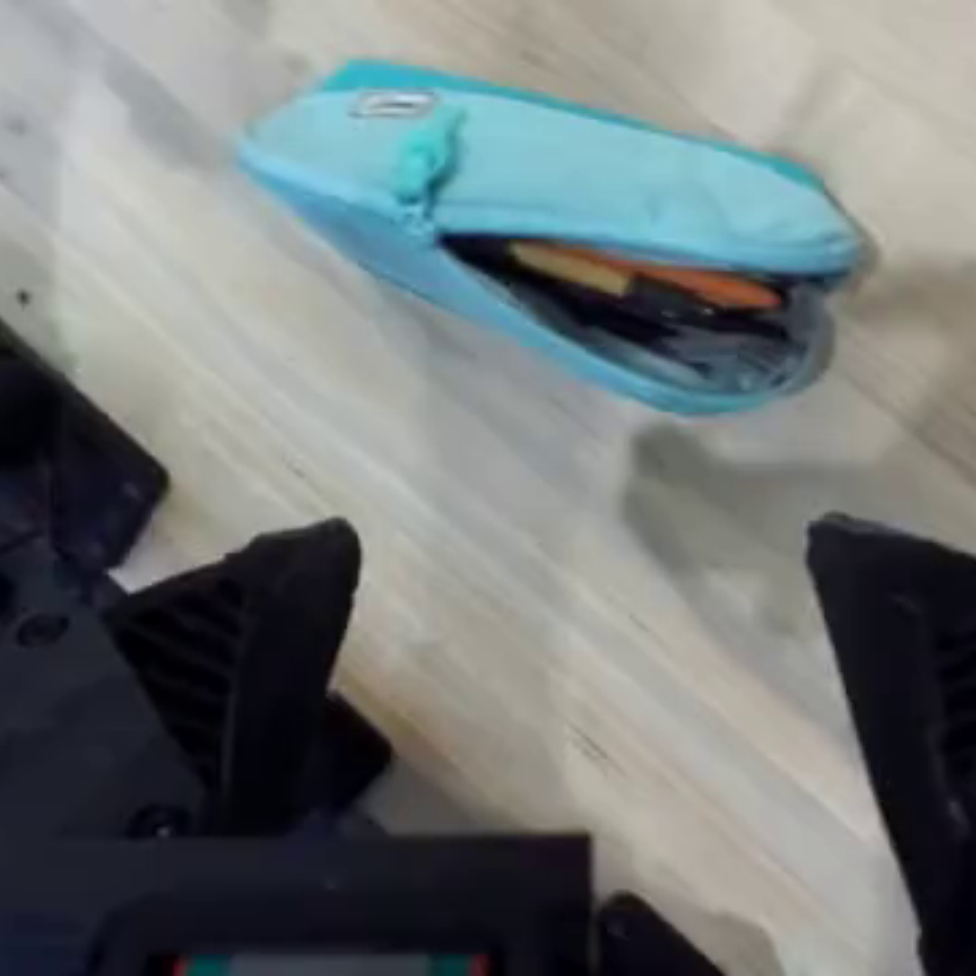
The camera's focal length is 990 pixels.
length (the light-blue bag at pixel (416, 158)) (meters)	0.232
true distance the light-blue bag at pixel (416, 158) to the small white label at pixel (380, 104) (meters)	0.062
